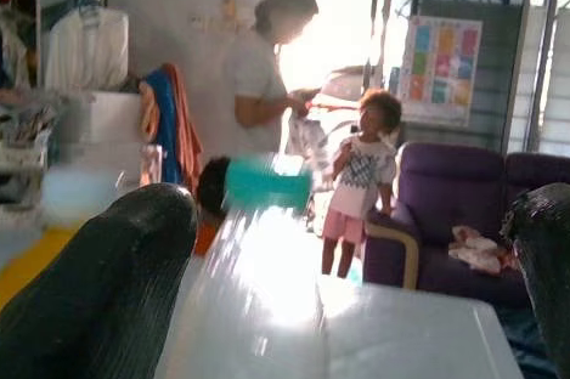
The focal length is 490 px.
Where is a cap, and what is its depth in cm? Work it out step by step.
Pixel: (252, 190)
Endpoints: (226, 182), (311, 182)
Size in pixels = 311 - 226 = 85 px
Physical size ≈ 3.3 cm
Distance = focal length * physical size / size in pixels = 490 * 3.3 / 85 = 19.0 cm
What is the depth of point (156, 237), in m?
0.079
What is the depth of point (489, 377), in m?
0.479
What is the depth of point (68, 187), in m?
0.179
